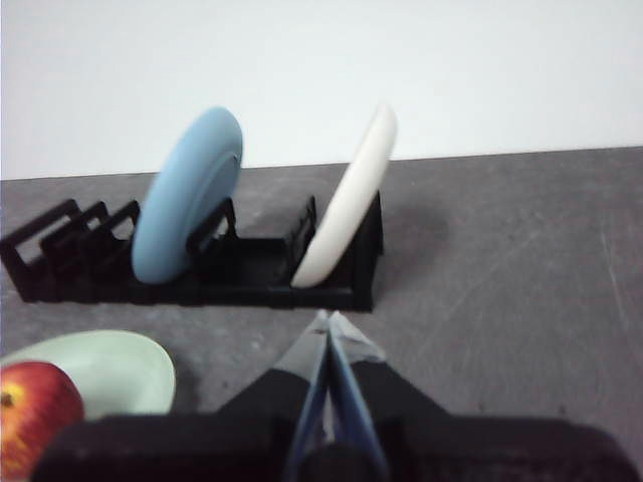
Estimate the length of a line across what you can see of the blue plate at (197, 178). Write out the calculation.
Physical size ~ 17.7 cm
Opposite edges: (136, 277), (235, 119)
Size in the image = sqrt((235 - 136)**2 + (277 - 119)**2) = 186 px
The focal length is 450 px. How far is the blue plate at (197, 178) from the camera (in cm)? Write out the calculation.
Depth = focal length * physical size / size in the image = 450 * 17.7 / 186 = 42.8 cm
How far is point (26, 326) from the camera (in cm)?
47.2
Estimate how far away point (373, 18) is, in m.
0.688
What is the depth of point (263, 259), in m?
0.529
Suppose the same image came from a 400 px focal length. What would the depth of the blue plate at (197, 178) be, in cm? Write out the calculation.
Depth = focal length * physical size / size in the image = 400 * 17.7 / 186 = 38.1 cm
